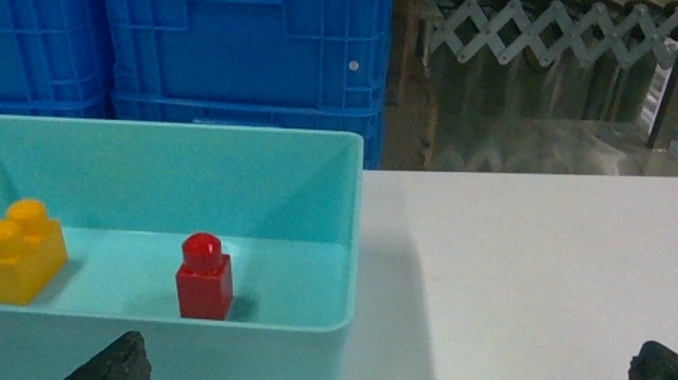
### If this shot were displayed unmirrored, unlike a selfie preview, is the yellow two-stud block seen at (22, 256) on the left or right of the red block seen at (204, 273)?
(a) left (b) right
a

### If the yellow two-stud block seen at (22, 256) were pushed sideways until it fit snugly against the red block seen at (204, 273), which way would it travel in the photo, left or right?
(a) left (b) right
b

